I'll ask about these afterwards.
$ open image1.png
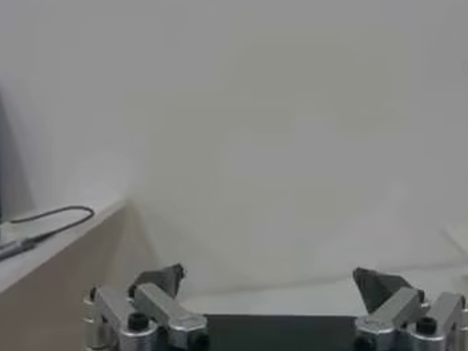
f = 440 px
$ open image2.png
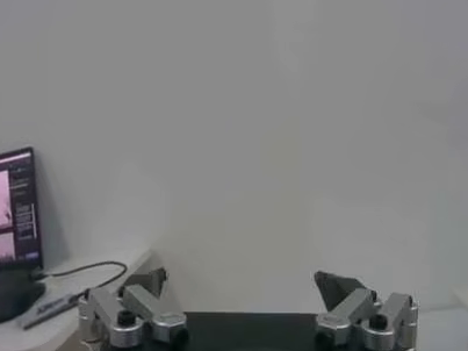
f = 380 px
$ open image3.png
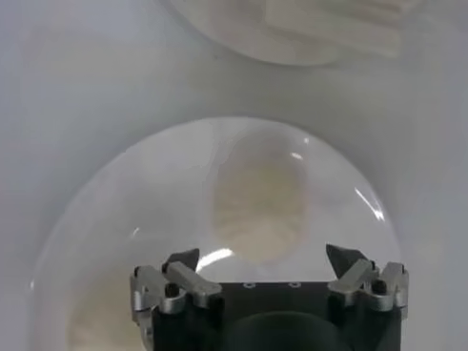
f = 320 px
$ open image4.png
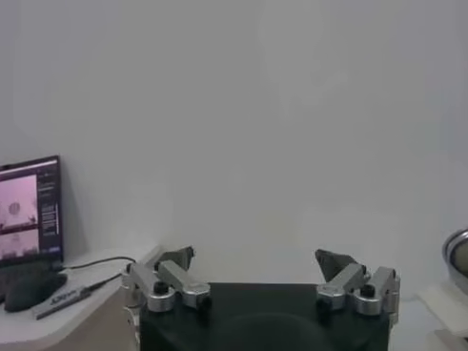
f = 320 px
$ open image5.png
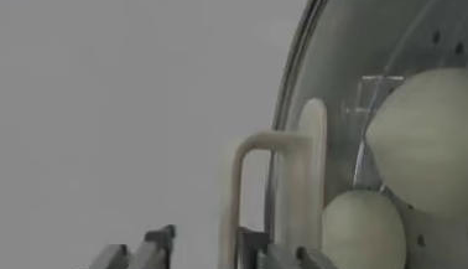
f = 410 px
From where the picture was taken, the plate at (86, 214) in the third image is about 24.4 cm away.
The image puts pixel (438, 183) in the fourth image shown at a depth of 63.3 cm.
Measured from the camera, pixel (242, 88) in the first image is 73.2 cm away.
